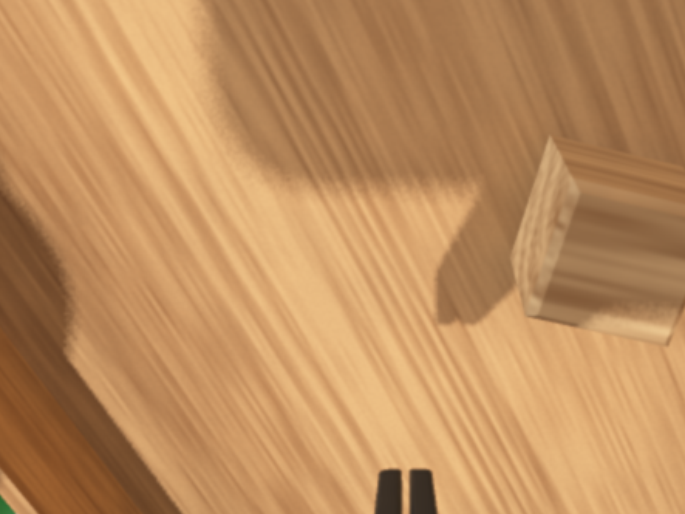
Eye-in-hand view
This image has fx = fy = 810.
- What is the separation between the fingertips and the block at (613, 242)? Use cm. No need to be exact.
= 5
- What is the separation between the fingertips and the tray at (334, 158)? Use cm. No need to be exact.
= 6
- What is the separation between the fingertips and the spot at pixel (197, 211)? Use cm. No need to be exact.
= 6
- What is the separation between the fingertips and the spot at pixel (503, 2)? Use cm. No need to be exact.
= 8
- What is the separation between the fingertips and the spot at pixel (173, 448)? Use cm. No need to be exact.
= 6
